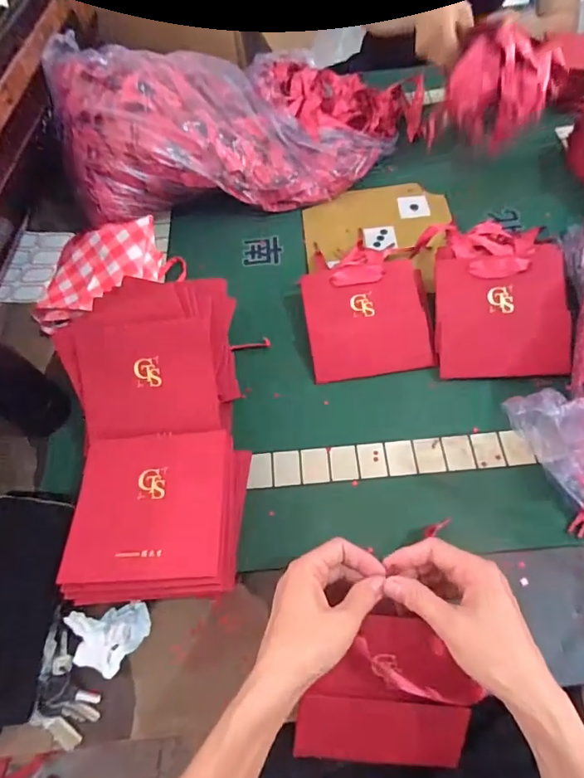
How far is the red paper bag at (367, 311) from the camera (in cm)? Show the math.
Endpoints: (358, 240), (379, 376)
Actual span ≈ 17.1 cm
Apparent span = √((379 − 358)² + (376 − 240)²) = 138 px
Focal length ≈ 470 px
Distance = focal length × actual span ÷ apparent span = 470 × 17.1 ÷ 138 = 58.2 cm
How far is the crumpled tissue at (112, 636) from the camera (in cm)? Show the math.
Endpoints: (63, 621), (151, 621)
Actual span ≈ 8.1 cm
Apparent span = 151 − 63 = 88 px
Distance = focal length × actual span ÷ apparent span = 470 × 8.1 ÷ 88 = 43.3 cm
